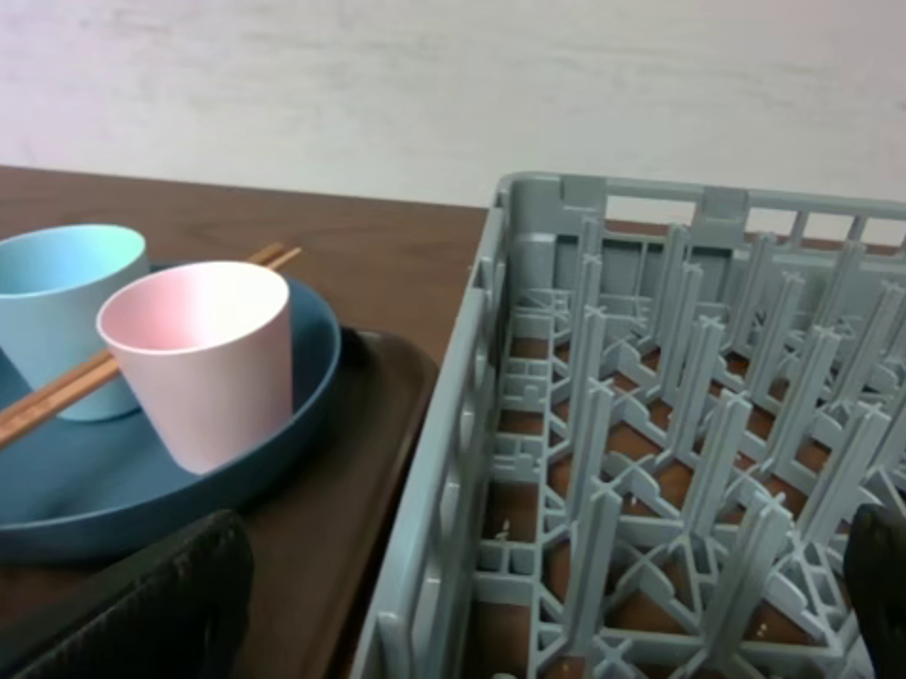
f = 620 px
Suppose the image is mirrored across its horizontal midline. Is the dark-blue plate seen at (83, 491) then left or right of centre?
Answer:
left
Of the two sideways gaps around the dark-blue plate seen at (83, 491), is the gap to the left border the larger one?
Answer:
no
